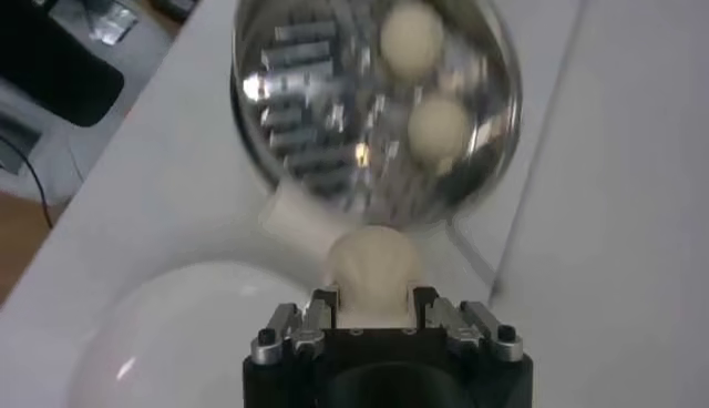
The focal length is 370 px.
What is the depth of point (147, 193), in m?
0.46
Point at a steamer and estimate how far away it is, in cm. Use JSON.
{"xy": [334, 123], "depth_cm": 39.1}
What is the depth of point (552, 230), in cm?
63.3
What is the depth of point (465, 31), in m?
0.42
